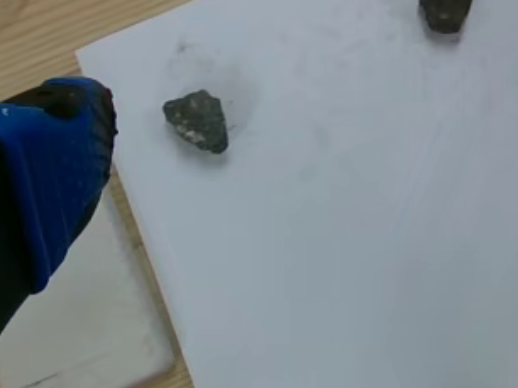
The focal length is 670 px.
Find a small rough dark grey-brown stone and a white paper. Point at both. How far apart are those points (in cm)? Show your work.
Small rough dark grey-brown stone: pixel (197, 117), depth ~ 24.7 cm
White paper: pixel (400, 319), depth ~ 24.5 cm
Difference in the image plane ~ 10.6 cm
Depth difference = 24.7 - 24.5 = 0.2 cm
Distance = sqrt(difference in the image plane**2 + depth difference**2) = sqrt(10.6**2 + 0.2**2) = 10.6 cm
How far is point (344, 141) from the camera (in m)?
0.258
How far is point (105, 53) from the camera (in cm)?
27.2
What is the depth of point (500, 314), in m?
0.243
